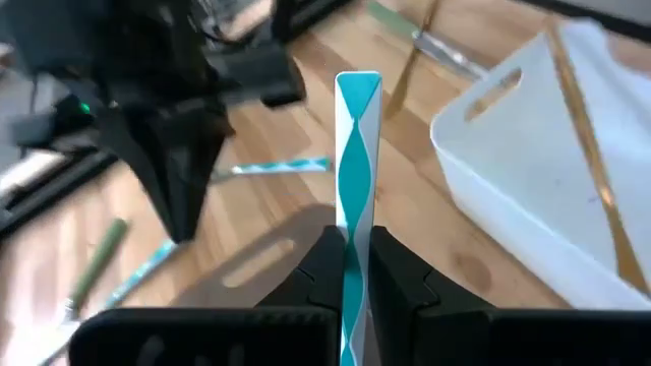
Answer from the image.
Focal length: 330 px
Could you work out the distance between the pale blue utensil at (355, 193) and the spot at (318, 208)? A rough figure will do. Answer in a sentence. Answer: The distance from the pale blue utensil at (355, 193) to the spot at (318, 208) is 22 centimeters.
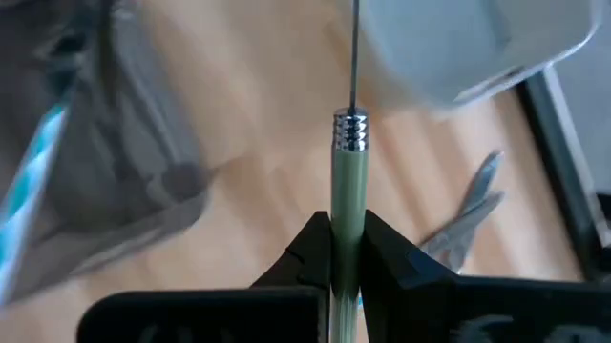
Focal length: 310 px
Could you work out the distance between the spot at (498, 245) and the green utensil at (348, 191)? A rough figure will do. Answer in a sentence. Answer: The distance from the spot at (498, 245) to the green utensil at (348, 191) is 29 centimeters.
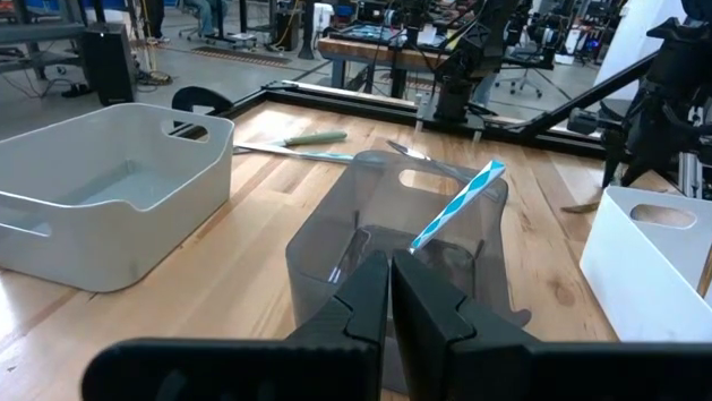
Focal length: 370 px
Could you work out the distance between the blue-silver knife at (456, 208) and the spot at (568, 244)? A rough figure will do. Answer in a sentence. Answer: The distance from the blue-silver knife at (456, 208) to the spot at (568, 244) is 18 centimeters.
